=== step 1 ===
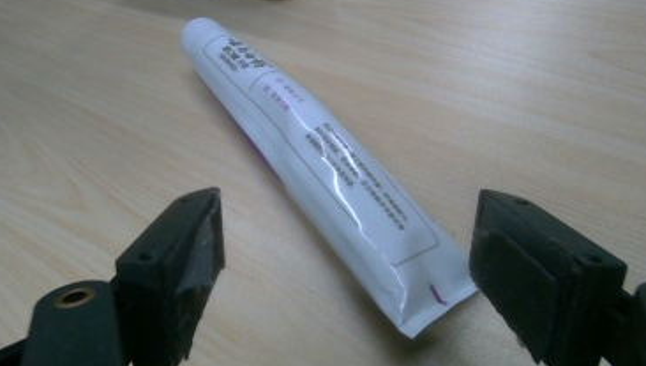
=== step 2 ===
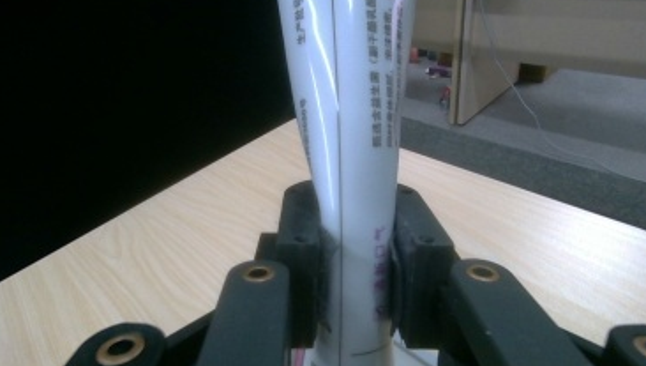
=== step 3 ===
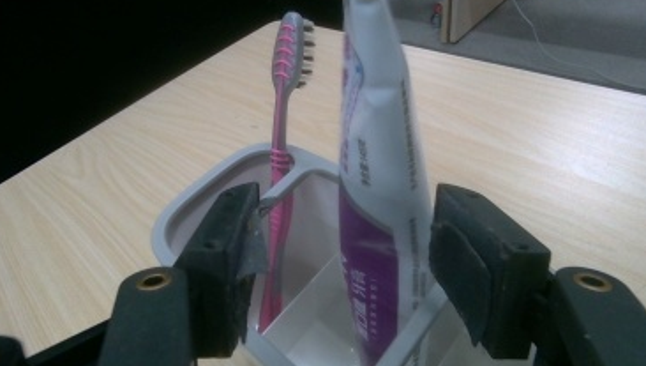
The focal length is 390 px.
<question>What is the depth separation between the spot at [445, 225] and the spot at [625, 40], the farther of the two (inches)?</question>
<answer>56.9</answer>
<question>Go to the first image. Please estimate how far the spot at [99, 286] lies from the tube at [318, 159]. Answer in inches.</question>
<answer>3.4</answer>
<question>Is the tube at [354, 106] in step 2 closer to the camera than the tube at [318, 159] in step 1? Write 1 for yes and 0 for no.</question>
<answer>1</answer>
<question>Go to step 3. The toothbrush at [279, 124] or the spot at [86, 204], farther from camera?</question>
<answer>spot at [86, 204]</answer>
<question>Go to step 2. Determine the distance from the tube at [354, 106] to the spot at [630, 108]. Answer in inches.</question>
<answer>86.6</answer>
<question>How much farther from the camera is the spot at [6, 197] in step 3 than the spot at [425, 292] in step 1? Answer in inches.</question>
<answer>10.6</answer>
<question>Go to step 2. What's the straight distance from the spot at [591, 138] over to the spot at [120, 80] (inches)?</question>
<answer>69.8</answer>
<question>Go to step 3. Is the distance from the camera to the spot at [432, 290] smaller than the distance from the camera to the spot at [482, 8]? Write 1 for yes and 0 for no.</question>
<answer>1</answer>
